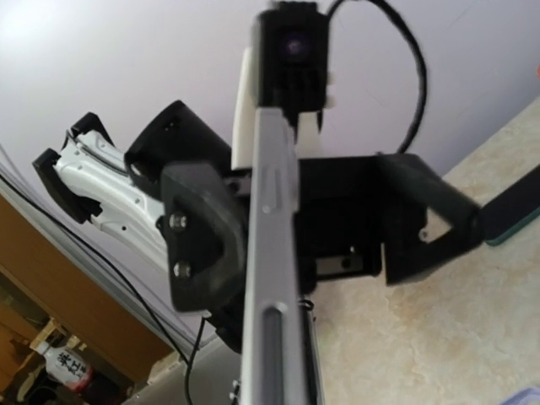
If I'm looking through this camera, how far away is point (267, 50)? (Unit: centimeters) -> 19.8
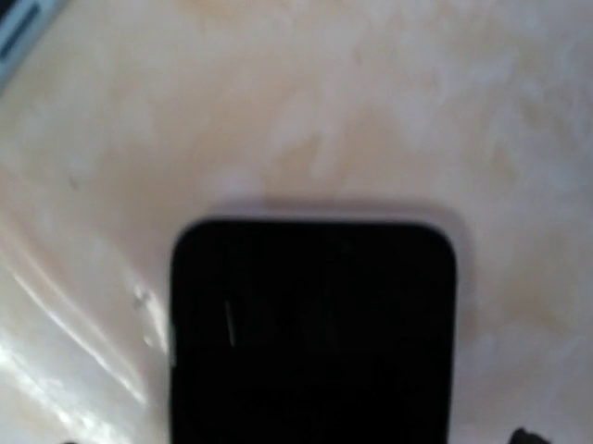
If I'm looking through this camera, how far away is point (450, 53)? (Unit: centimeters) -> 12.8
